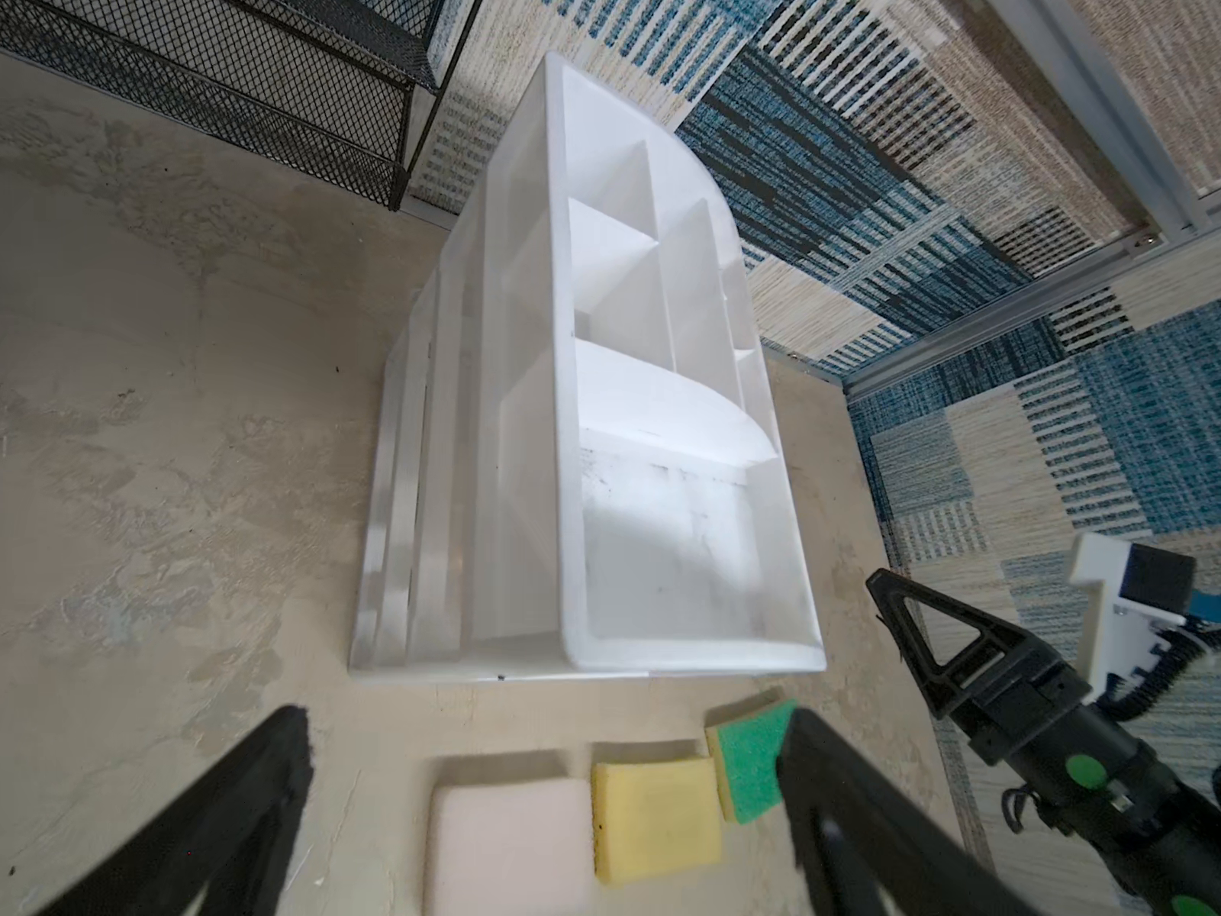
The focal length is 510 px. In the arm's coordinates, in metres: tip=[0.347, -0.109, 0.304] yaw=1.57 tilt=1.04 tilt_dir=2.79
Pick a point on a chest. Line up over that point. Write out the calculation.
Chest: at (636, 476)
Going straight down, the gripper lands at: (315, 730)
Gap right in the image ~ 0.087 m
Gap up in the image ~ 0.096 m
Image right, in the arm's axes = (cos(yaw), sin(yaw)) = (cos(1.57), sin(1.57)) = (0.001, 1.000)
Image up, in the arm's axes = (-sin(yaw), cos(yaw)) = (-1.000, 0.001)
Move = gap right * image right + gap up * image up = 0.087 * (0.001, 1.000) + 0.096 * (-1.000, 0.001) = (-0.096, 0.087) m
Goal = tip + move = (0.347, -0.109) + (-0.096, 0.087) = (0.251, -0.022) m
Length of the move = sqrt((-0.096)**2 + 0.087**2) = 0.130 m
Already lined up (within 0.02 m)? 0.130 >= 0.02, so no
